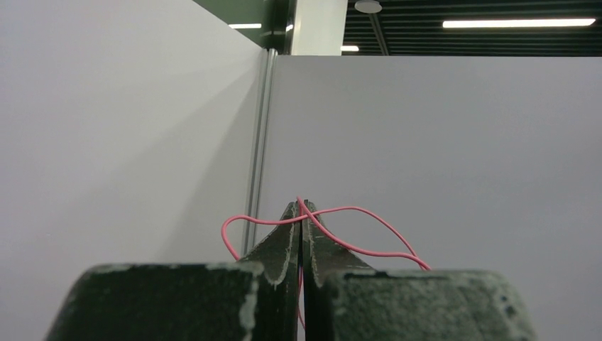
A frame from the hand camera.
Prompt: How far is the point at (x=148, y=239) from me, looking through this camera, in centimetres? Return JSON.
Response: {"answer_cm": 56}

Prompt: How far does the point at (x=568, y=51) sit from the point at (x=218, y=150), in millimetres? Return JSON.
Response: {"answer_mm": 4141}

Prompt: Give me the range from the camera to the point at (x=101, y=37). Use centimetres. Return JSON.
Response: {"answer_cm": 44}

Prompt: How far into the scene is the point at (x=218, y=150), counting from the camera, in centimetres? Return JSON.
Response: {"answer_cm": 71}

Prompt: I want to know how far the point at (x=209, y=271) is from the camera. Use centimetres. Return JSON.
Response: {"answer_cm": 3}

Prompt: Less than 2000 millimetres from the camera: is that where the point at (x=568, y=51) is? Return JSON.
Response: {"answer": false}

